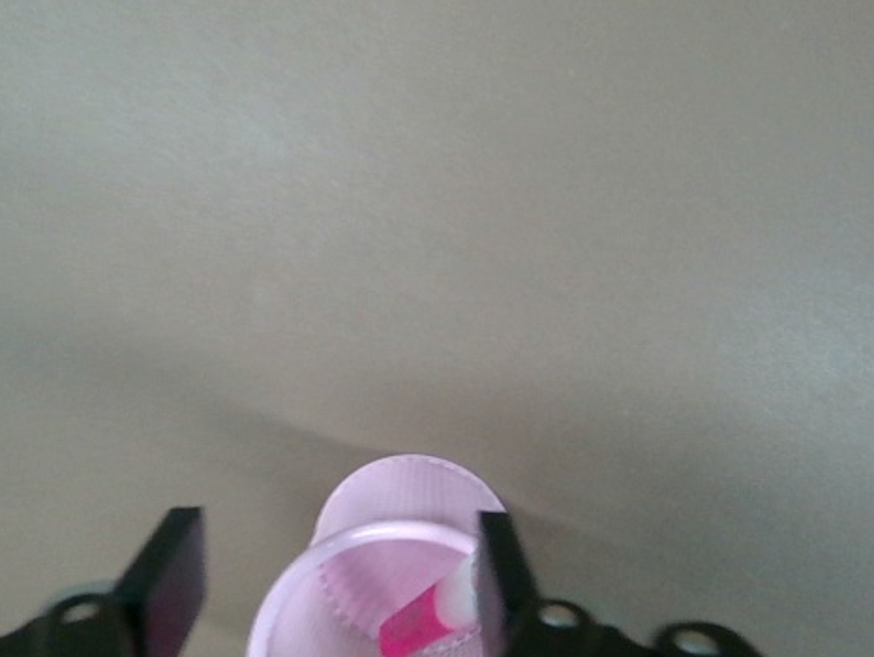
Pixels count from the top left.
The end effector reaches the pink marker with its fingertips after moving 1 inch to the right, 1 inch down and 2 inches forward.
